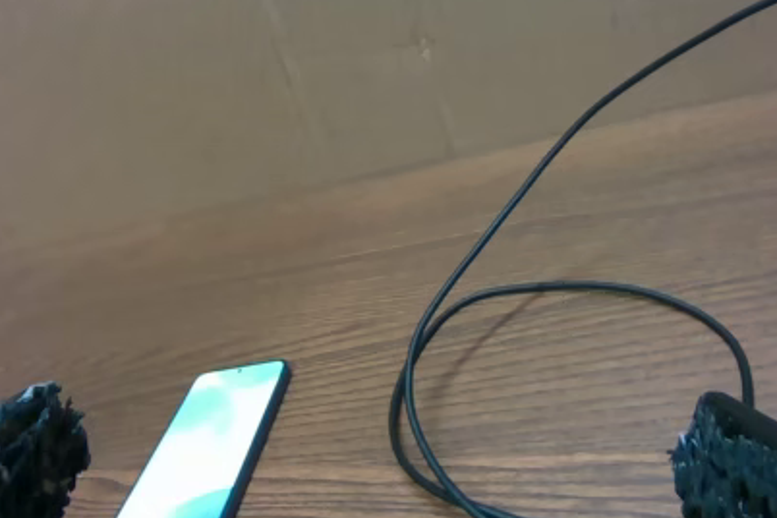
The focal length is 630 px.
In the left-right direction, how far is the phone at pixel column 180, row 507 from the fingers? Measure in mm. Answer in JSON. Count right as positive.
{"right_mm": -113}
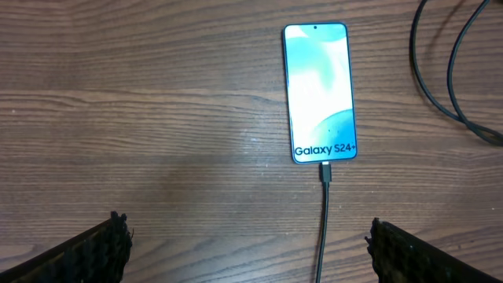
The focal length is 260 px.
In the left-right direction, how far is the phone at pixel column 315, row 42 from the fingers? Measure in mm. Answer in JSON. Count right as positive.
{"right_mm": 73}
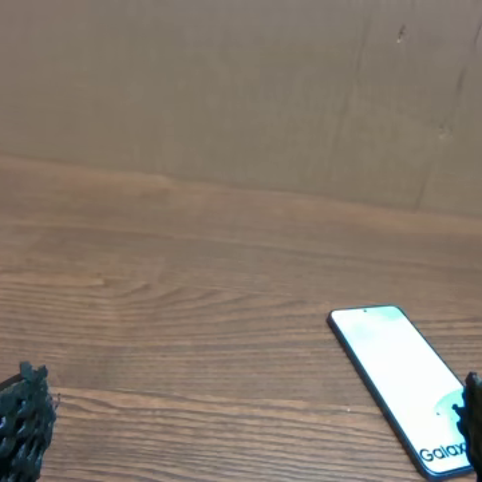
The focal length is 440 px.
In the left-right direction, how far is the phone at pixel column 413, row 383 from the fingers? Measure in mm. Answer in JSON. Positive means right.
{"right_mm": 117}
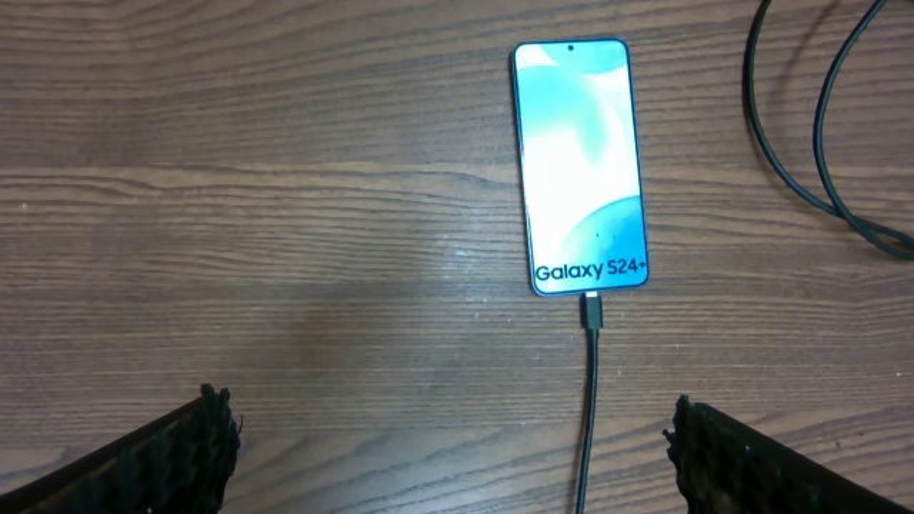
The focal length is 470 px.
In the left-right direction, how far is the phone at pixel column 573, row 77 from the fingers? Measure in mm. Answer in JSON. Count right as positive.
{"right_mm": 72}
